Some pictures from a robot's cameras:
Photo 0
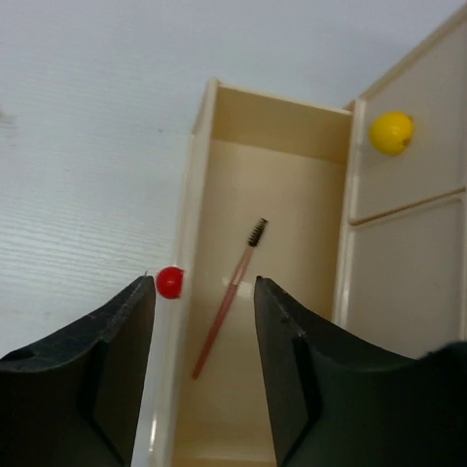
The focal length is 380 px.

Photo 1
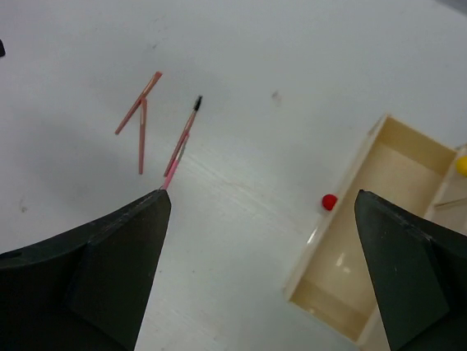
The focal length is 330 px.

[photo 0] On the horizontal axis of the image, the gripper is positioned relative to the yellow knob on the left.
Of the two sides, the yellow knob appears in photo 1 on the right.
